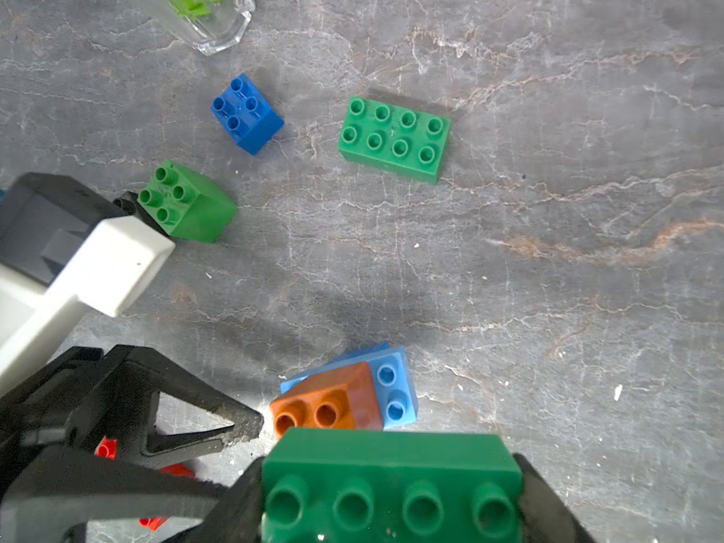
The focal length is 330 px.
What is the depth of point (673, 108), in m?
0.193
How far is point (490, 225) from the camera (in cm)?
20.8
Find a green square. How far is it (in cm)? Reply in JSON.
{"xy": [188, 203], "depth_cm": 19.9}
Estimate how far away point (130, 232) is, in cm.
12.5
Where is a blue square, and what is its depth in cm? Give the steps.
Location: (247, 114)
Edges: (226, 131), (265, 99)
Apparent span = sqrt((265 - 226)**2 + (131 - 99)**2) = 50 px
Actual span ~ 3.2 cm
Distance from the camera = focal length * actual span / apparent span = 330 * 3.2 / 50 = 21.1 cm
